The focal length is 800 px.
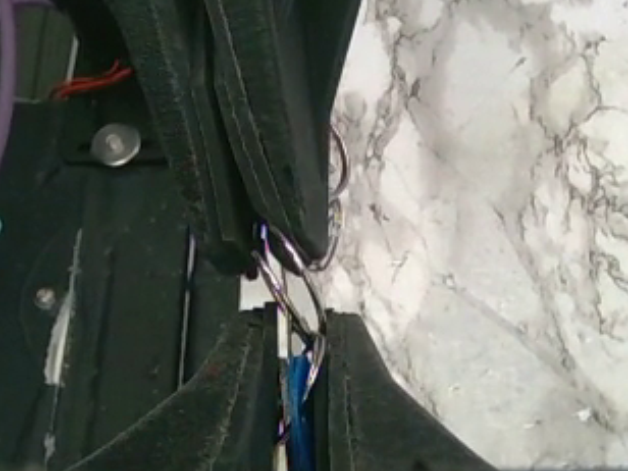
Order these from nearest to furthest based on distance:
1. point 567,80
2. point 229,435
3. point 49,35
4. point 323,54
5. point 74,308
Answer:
point 229,435 → point 323,54 → point 74,308 → point 567,80 → point 49,35

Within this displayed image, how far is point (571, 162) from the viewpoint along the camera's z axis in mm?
454

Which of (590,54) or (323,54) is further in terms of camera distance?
(590,54)

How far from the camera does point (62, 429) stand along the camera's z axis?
1.360ft

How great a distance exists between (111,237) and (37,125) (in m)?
0.098

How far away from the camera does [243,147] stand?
0.121 m

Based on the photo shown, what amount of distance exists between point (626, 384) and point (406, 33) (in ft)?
0.828

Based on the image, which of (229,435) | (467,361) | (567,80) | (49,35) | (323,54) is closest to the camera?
(229,435)

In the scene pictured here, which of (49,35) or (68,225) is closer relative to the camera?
(68,225)

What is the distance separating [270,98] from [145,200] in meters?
0.363

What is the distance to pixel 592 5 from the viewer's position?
1.655 feet

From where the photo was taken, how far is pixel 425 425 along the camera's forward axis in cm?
8.9

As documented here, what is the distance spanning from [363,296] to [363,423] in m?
0.342

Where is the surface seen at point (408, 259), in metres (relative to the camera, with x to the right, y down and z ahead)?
(0.052, 0.013, 0.438)

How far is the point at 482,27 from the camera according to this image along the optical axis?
50.5cm

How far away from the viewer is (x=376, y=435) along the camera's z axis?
0.086 m

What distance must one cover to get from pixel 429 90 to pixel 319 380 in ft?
1.267

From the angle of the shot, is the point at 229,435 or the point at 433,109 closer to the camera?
the point at 229,435

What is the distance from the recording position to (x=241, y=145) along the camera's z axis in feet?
0.397

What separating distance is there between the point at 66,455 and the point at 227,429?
13.82 inches

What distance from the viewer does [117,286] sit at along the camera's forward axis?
1.469ft

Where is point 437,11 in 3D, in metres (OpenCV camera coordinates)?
(0.080, -0.146, 0.514)

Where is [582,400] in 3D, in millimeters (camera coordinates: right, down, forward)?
(134, 82, 394)
